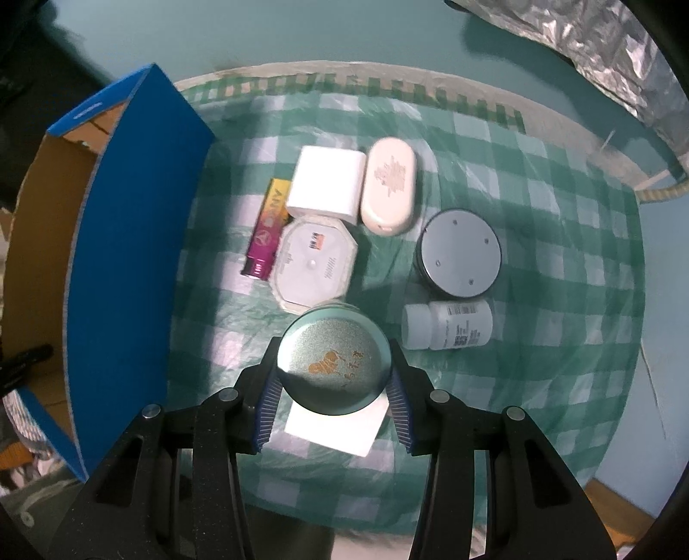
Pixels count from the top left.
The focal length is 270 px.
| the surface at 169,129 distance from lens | 156 millimetres. |
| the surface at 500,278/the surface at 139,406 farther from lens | The surface at 500,278. |
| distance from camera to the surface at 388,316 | 182 millimetres. |
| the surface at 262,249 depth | 185 millimetres. |
